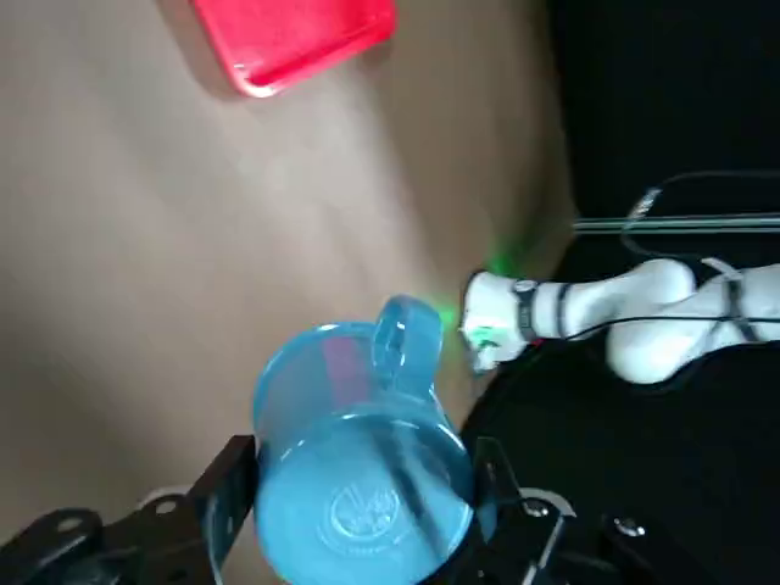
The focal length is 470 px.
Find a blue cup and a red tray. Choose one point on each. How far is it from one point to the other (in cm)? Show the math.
Blue cup: at (367, 480), depth ≈ 12.6 cm
Red tray: at (272, 43), depth ≈ 57.3 cm
Offset in the image plane ≈ 38.7 cm
Depth offset = 57.3 - 12.6 = 44.7 cm
Total distance = √(offset in the image plane² + depth offset²) = √(38.7² + 44.7²) = 59.1 cm
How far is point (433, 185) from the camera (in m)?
0.85
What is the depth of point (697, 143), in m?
1.10
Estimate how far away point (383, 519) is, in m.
0.13
